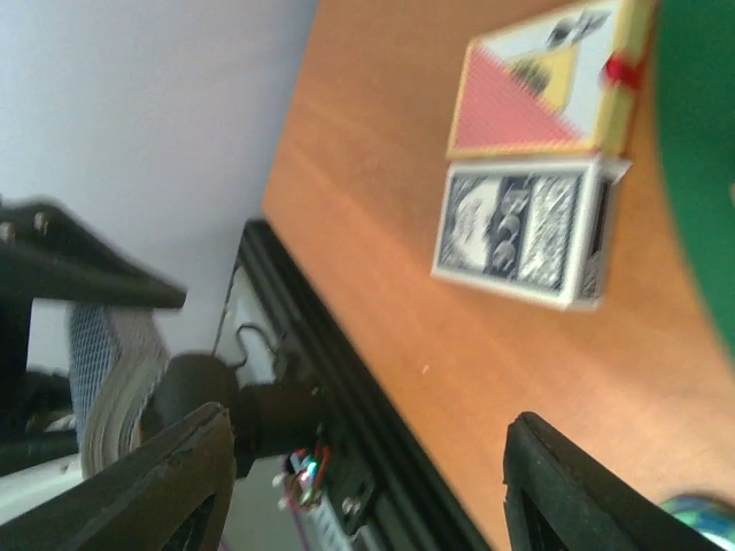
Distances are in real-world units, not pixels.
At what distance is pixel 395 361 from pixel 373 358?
1.01 inches

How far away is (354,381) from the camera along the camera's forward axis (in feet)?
1.217

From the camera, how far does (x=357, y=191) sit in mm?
371

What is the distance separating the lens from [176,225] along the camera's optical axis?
57.3 cm

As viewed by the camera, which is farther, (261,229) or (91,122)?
(261,229)

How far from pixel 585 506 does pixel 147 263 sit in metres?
0.612

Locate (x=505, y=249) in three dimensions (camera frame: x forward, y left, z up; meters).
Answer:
(0.218, -0.067, 0.012)

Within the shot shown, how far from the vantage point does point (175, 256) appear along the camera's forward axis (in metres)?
0.595

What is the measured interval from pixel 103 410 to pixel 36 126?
446mm

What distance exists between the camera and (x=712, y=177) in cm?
16.4

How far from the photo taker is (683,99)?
0.173 m

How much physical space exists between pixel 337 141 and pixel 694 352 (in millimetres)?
321

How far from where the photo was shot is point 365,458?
330mm

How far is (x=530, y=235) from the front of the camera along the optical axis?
0.207m

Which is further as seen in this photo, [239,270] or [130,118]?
[239,270]

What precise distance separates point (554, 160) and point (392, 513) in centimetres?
25.3

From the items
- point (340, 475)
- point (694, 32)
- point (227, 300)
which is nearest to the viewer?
point (694, 32)

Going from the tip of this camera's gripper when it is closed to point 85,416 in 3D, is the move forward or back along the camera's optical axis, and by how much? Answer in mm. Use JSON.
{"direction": "forward", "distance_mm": 46}

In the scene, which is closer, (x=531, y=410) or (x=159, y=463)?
(x=159, y=463)

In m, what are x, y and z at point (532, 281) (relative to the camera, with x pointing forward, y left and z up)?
(0.205, -0.075, -0.003)

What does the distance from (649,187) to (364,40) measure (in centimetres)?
28.1

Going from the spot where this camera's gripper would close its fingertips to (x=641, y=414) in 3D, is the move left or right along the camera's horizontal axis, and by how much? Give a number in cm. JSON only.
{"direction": "right", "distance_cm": 11.0}

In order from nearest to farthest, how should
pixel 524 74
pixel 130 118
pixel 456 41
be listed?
pixel 524 74 < pixel 456 41 < pixel 130 118

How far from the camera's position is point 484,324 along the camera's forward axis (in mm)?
252

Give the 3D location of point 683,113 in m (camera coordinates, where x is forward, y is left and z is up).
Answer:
(0.173, -0.123, 0.063)

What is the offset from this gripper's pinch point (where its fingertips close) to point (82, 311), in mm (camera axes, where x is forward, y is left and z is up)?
(74, 110, 20)

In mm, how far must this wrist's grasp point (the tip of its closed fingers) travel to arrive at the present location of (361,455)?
256
